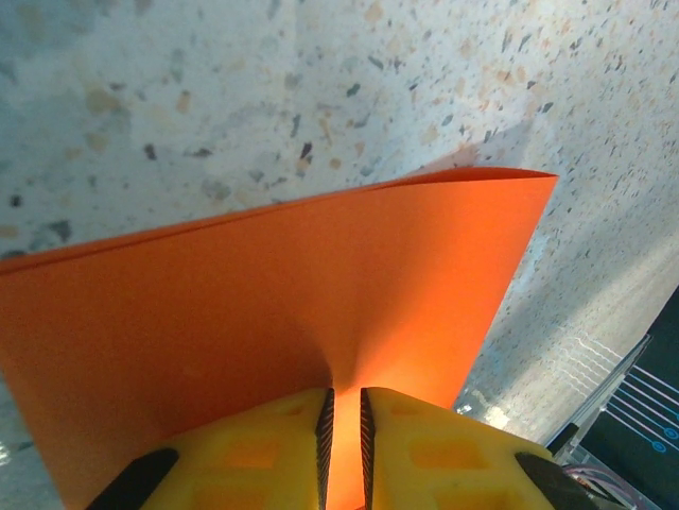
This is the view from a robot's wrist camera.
sensor-to-paper near 319,276 distance (cm) ... 7.0
point 611,428 compared to point 365,153, nearer ... point 365,153
measured distance point 660,482 to the paper near 319,276 (cm) ... 86.1
point 521,330 distance to camera (cm) ... 16.6
camera depth of point 585,137 (cm) ... 11.3
